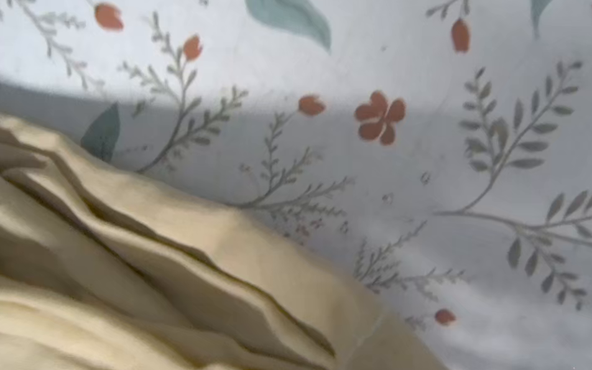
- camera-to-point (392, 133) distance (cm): 13.9
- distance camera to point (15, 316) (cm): 12.3
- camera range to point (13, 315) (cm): 12.3
